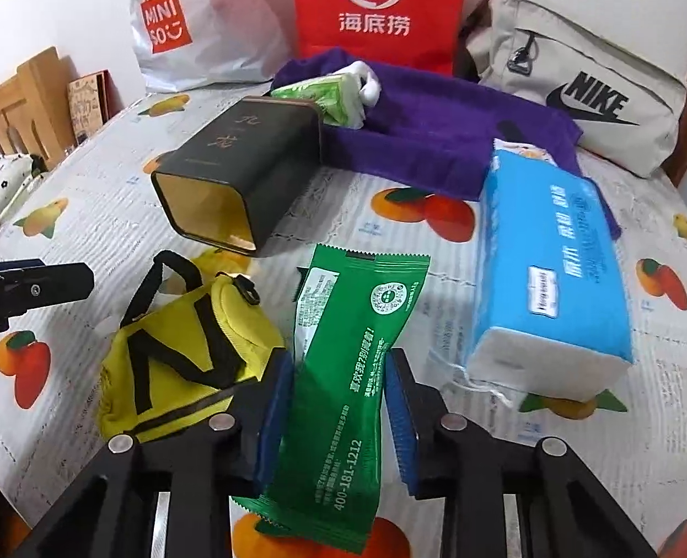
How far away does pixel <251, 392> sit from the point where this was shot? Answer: 9.2 centimeters
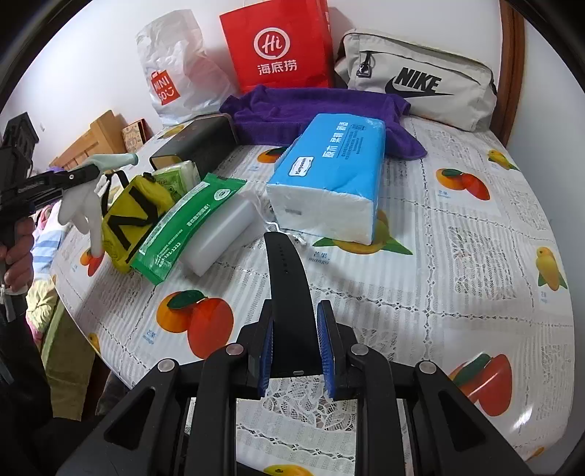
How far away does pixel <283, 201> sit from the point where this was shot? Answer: 18.5 centimeters
